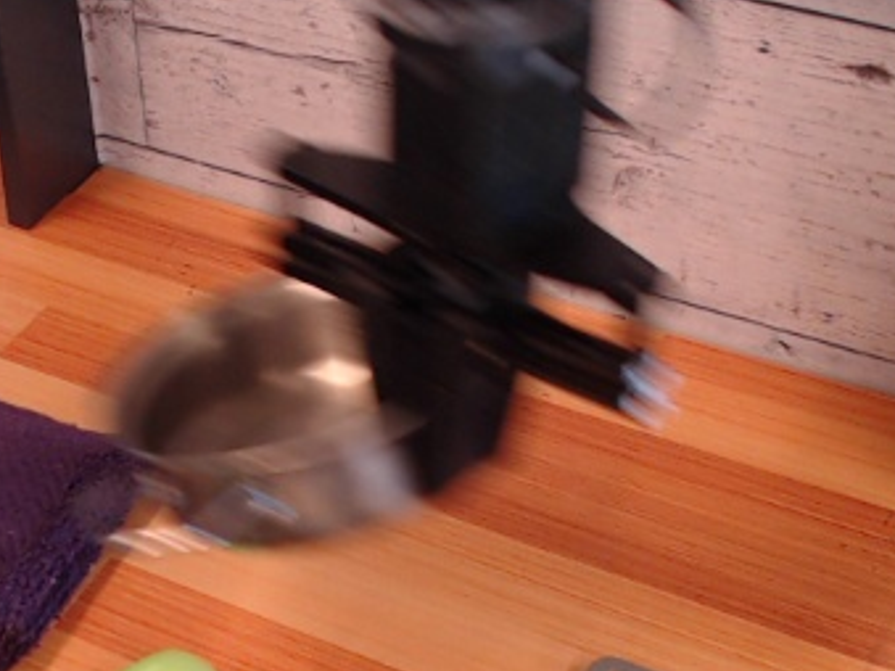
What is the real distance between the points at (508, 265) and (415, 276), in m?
0.03
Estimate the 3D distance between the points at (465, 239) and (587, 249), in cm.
2.6
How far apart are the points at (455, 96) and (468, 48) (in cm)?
1.4
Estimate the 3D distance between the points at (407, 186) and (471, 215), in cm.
1.7
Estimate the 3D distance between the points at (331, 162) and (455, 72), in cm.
5.5
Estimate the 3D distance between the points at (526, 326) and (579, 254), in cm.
2.0
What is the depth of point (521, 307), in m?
0.36
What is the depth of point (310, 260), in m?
0.38
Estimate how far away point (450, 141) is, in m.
0.33
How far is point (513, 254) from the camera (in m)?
0.34
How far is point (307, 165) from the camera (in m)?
0.37
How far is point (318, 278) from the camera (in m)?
0.38
